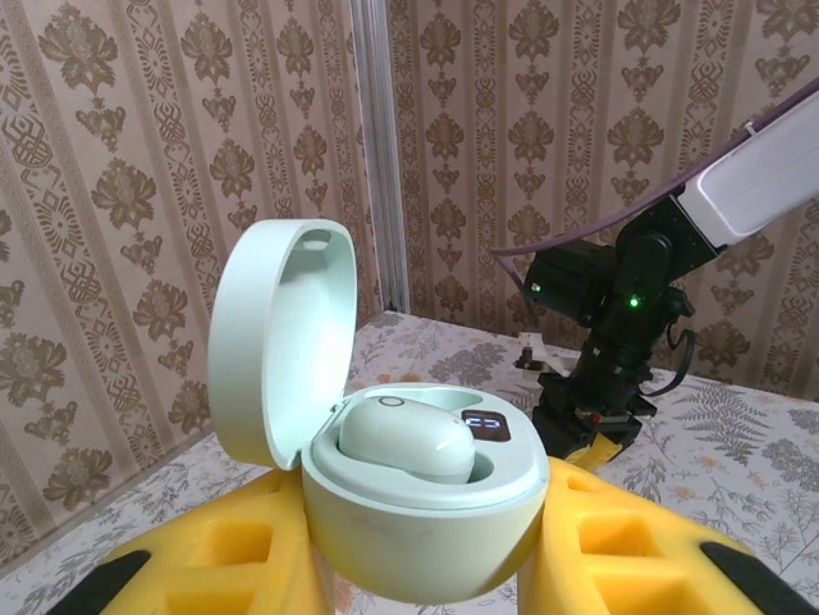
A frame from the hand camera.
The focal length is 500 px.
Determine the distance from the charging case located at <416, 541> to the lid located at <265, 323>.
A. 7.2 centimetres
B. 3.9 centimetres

B. 3.9 centimetres

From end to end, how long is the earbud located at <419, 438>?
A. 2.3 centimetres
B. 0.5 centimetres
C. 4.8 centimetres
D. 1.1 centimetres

A. 2.3 centimetres

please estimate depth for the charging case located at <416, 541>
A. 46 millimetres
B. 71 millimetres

B. 71 millimetres

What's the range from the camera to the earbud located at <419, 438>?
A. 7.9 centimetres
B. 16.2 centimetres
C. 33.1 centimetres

A. 7.9 centimetres

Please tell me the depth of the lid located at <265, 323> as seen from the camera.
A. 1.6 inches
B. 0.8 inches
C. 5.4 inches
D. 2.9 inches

D. 2.9 inches

